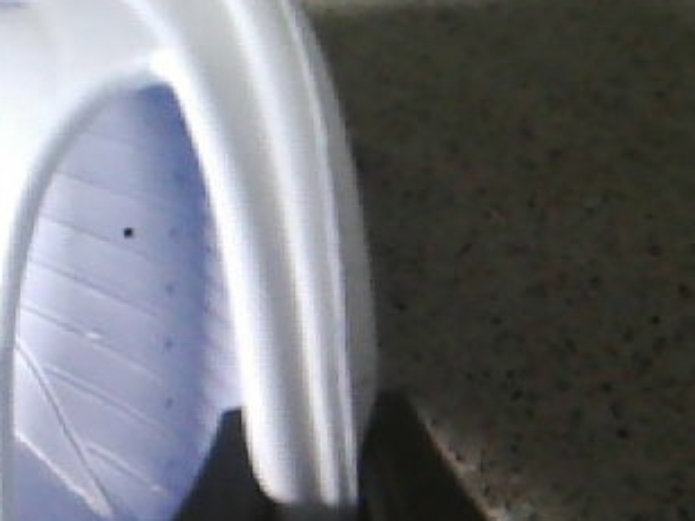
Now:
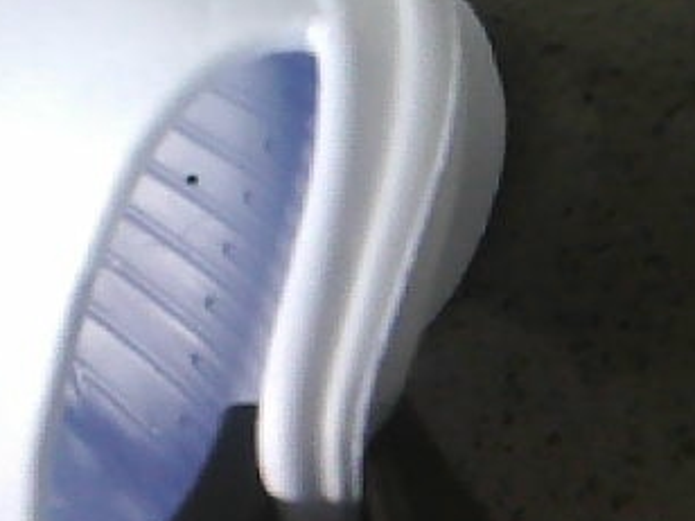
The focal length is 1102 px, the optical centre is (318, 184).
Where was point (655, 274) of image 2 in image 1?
[422, 64]
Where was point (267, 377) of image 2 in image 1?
moved
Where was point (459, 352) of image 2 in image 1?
hidden
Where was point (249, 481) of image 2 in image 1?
on the gripper
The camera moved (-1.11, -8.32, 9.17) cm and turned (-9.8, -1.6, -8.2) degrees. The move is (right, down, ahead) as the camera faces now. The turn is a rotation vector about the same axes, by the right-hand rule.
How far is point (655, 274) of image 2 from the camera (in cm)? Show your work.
Match in image 1: (422, 64)
Lens distortion: small
Corrected for the turn = (422, 64) rotated by (9.8, 1.6, 8.2) degrees = (488, -113)
Disparity in y = -113 - 274 = -387 px
Pixels from centre = -113 - 184 = -297 px
Depth = (focal length · move down - pixels from centre · move ahead) / disparity = (1102 · (-8.32) - (-297) · 9.17) / (-387) = (-9168.64 - (-2723.49)) / (-387) = -6445.15 / (-387) = 16.7 cm
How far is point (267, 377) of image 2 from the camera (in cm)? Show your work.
Match in image 1: it moved, so can't triangulate
Depth by eye ≈ 9.7 cm
